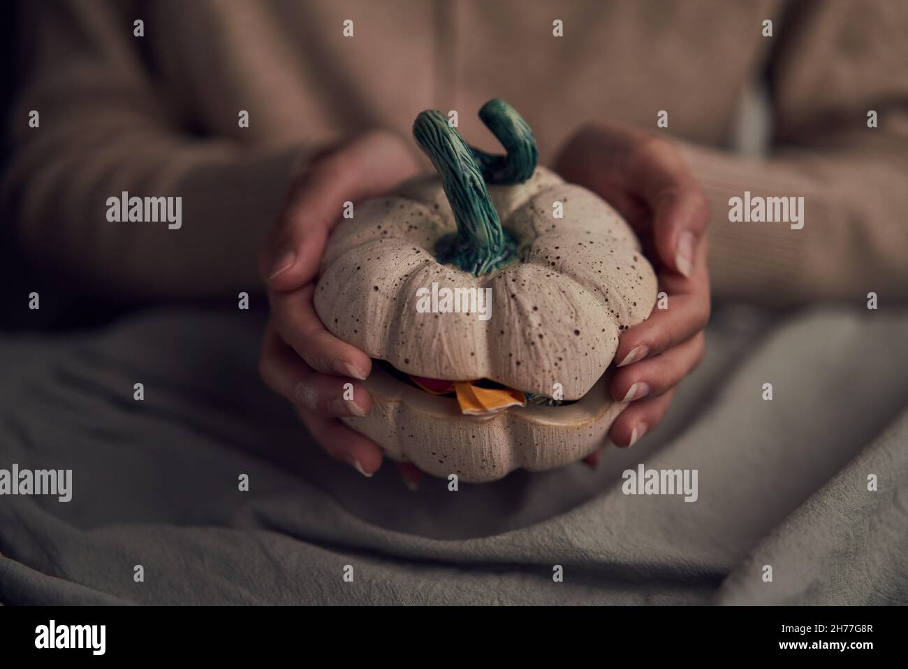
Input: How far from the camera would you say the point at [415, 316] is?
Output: 0.397 metres
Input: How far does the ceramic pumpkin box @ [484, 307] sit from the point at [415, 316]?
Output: 0.025 metres
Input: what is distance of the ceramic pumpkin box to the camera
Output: 0.401 metres
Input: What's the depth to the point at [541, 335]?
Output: 0.393 metres
